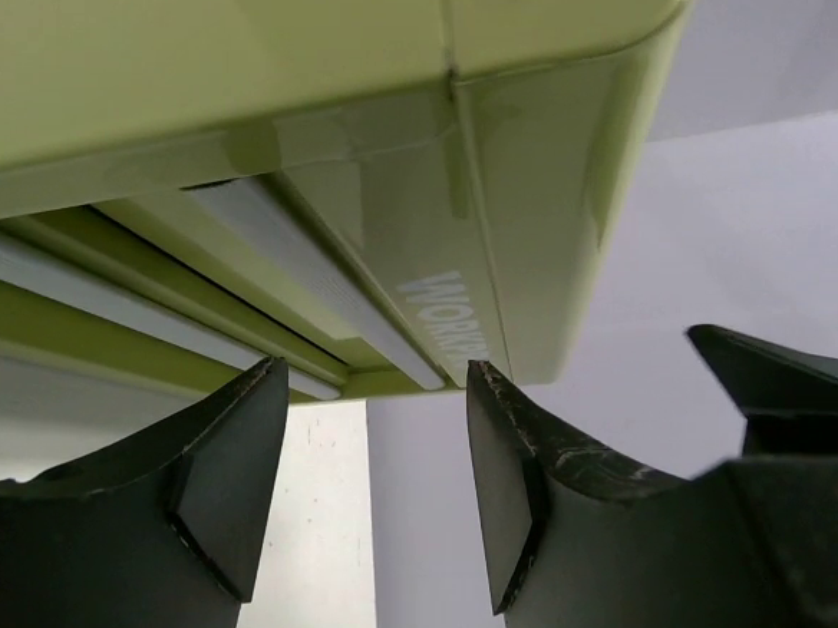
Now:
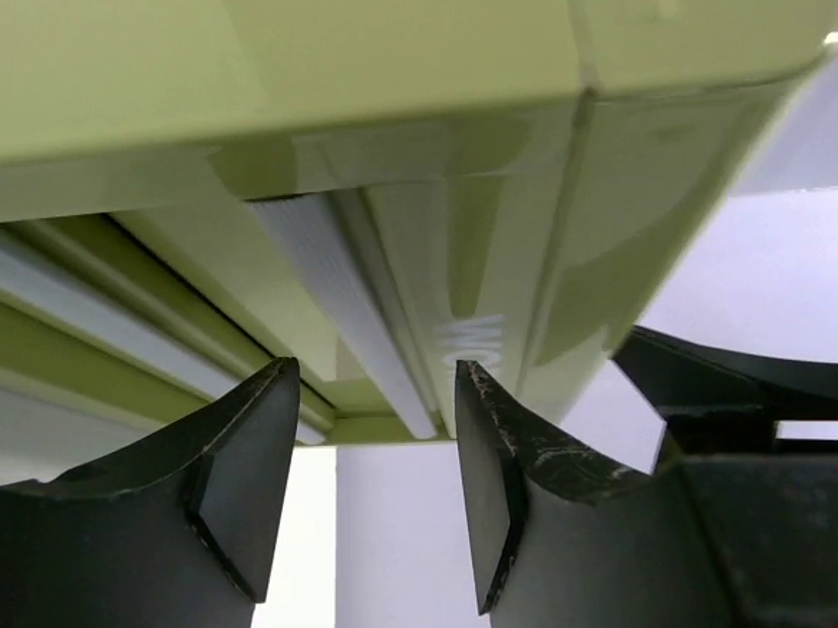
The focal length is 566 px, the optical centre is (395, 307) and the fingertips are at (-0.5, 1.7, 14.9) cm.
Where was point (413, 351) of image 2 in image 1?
[390, 309]
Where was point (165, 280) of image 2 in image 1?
[149, 256]
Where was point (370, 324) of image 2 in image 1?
[342, 287]
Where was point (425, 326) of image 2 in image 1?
[388, 286]
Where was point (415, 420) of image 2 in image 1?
[419, 373]
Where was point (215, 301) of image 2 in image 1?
[203, 271]
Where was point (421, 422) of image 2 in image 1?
[425, 374]
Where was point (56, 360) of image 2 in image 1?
[74, 335]
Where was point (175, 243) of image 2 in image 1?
[153, 224]
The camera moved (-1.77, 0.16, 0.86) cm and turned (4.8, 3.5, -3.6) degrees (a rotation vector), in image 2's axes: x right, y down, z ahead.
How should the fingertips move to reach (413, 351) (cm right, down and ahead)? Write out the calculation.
Match in image 1: (390, 309)
Lens distortion: small
With the camera's turn undone = (390, 309) rotated by (-4.8, -3.5, 3.6) degrees = (354, 355)
Parallax in x = 354 - 413 = -59 px
Pixels from centre = 354 - 395 = -41 px
Depth = (focal length * move right - pixels from centre * move ahead) / parallax = (566 * (-1.77) - (-41) * 0.86) / (-59) = (-1001.82 - (-35.26)) / (-59) = -966.56 / (-59) = 16.4 cm
Right of the camera = (x - centre x) * depth / focal length = (413 - 395) * 16.4 / 566 = 0.5 cm
Down from the camera = (y - centre y) * depth / focal length = (351 - 307) * 16.4 / 566 = 1.3 cm
Offset = (right, down, depth) - fingertips = (0.5, 1.3, 16.4) - (-0.5, 1.7, 14.9) = (1.0, -0.4, 1.5) cm
Is that point where the fingertips would close? maybe
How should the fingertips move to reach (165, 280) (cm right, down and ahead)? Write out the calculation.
Match in image 1: (149, 256)
Lens distortion: small
With the camera's turn undone = (149, 256) rotated by (-4.8, -3.5, 3.6) degrees = (110, 286)
Parallax in x = 110 - 165 = -55 px
Pixels from centre = 110 - 395 = -285 px
Depth = (focal length * move right - pixels from centre * move ahead) / parallax = (566 * (-1.77) - (-285) * 0.86) / (-55) = (-1001.82 - (-245.1)) / (-55) = -756.72 / (-55) = 13.8 cm
Right of the camera = (x - centre x) * depth / focal length = (165 - 395) * 13.8 / 566 = -5.6 cm
Down from the camera = (y - centre y) * depth / focal length = (280 - 307) * 13.8 / 566 = -0.7 cm
Offset = (right, down, depth) - fingertips = (-5.6, -0.7, 13.8) - (-0.5, 1.7, 14.9) = (-5.1, -2.4, -1.1) cm
Is that point where the fingertips would close? no
